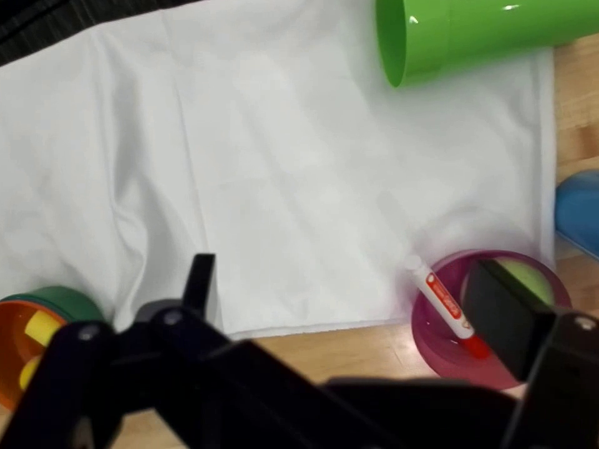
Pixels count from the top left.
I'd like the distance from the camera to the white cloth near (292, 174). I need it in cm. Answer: 41.1 cm
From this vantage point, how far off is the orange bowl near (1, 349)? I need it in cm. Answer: 43.0 cm
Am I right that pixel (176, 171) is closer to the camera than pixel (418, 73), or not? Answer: No
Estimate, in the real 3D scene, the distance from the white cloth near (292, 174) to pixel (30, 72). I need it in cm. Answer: 25.7 cm
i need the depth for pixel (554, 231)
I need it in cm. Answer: 40.2 cm
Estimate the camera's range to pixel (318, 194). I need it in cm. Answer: 41.3 cm
